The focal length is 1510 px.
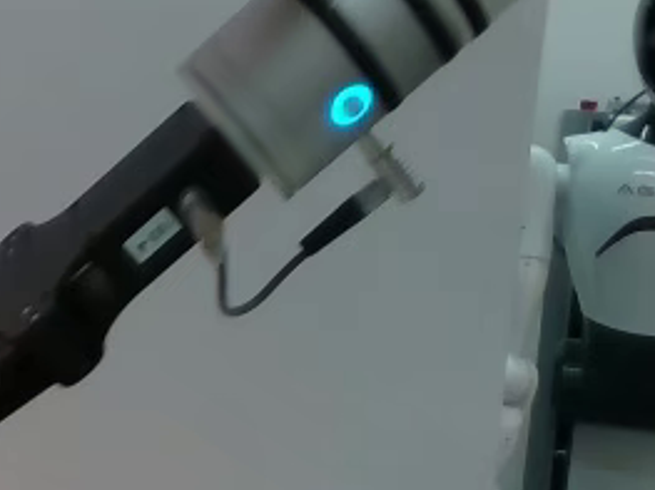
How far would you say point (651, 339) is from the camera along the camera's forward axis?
2385 mm

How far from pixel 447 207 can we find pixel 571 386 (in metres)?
1.706

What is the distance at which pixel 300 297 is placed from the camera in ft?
2.662

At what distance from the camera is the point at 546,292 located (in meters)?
2.565

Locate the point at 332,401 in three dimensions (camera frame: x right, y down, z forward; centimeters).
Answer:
(0.3, 8.3, 80.6)

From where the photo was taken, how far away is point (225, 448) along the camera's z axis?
81.1 cm

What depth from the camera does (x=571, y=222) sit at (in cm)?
241.5

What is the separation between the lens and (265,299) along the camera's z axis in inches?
30.76

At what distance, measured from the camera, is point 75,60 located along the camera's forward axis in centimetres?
83.2

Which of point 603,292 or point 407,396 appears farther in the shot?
point 603,292

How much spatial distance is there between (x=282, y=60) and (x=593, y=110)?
7.570 feet

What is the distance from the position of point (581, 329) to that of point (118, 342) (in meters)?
1.791

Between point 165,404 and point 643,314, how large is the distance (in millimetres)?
1659

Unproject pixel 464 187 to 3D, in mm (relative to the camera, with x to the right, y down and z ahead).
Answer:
(70, -29, 805)

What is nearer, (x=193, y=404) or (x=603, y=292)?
(x=193, y=404)

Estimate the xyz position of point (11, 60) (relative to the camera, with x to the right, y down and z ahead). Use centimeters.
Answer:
(-17.5, -10.3, 83.6)

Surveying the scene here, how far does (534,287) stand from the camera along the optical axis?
2.430 m

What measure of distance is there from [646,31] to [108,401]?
5.337 ft

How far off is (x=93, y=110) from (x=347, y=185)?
14.6 centimetres

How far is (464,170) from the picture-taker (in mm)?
806
